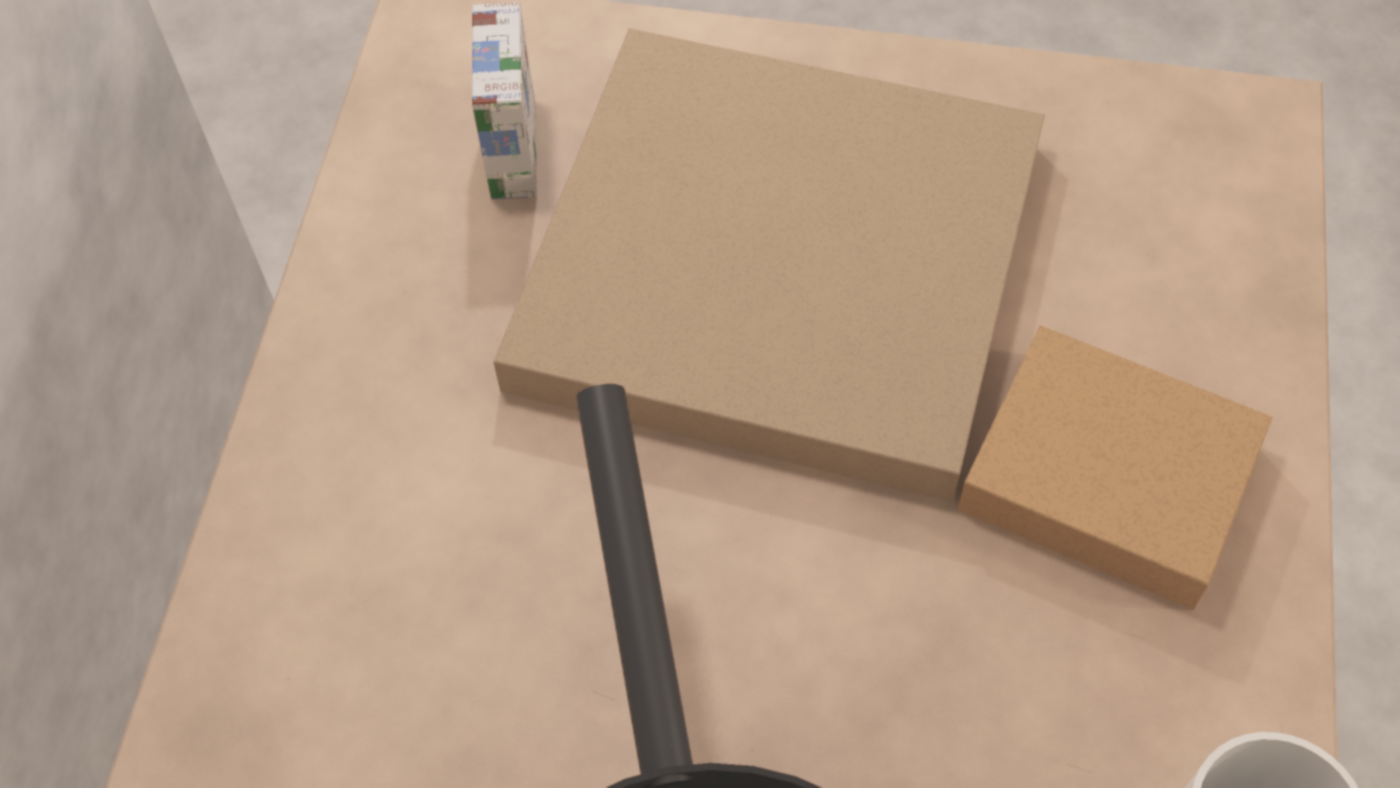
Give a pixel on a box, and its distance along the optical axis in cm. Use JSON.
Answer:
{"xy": [1116, 466], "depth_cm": 84.7}

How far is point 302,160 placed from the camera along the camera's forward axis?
192.9 centimetres

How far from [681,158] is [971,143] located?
161 millimetres

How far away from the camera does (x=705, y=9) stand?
6.669ft

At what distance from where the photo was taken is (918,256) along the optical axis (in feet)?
2.99

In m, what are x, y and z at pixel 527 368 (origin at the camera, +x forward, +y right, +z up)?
(0.881, -0.089, 0.013)

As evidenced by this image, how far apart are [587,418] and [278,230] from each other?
1.23 m

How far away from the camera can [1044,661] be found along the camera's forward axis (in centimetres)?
83.0

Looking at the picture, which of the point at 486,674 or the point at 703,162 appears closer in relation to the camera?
the point at 486,674

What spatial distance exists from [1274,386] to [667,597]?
0.34 meters

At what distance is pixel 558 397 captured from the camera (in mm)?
897

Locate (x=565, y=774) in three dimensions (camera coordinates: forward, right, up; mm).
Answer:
(805, -63, -179)

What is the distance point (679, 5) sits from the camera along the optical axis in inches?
80.19

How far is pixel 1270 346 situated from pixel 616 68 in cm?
39.3

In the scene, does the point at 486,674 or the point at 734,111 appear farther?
the point at 734,111

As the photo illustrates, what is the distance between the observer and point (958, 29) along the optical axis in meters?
2.01

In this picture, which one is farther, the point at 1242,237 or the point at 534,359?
the point at 1242,237

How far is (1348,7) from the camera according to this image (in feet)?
6.62
